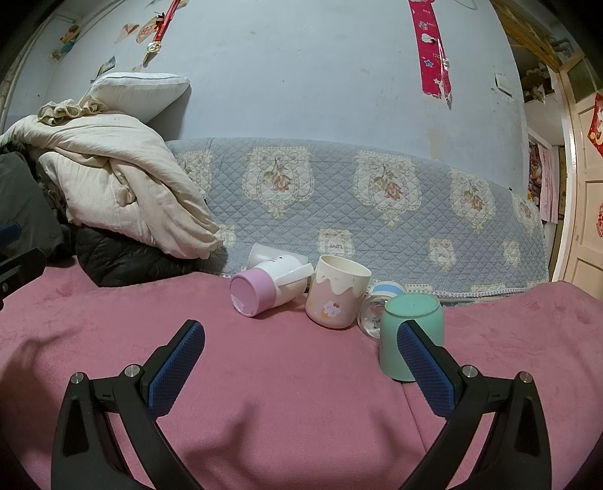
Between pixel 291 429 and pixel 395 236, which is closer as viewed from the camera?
pixel 291 429

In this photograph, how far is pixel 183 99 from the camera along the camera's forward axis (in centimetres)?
63.8

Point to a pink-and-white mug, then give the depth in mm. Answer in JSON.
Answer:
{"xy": [264, 292], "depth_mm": 303}

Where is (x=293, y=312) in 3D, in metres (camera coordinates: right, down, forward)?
(-0.013, 0.091, 0.353)

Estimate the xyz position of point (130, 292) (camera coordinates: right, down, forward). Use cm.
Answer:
(-27.1, 6.2, 29.2)

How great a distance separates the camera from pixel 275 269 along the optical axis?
0.335m

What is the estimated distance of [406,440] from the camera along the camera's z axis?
0.457 ft

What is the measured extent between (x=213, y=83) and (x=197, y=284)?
0.718 metres

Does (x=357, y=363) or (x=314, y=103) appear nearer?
(x=357, y=363)

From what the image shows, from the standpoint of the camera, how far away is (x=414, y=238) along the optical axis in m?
0.545

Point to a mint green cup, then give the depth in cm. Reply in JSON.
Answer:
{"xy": [428, 320], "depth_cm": 22.3}

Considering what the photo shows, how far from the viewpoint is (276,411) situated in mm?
166

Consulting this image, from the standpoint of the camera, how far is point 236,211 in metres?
0.587

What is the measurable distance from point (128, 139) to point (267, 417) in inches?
21.12

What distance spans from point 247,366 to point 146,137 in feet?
1.652

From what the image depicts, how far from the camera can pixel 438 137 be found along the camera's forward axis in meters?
0.596

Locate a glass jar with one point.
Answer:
(371, 311)

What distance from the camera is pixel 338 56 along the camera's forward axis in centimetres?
56.3

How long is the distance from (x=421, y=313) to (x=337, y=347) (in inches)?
4.60

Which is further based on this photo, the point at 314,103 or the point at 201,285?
the point at 314,103
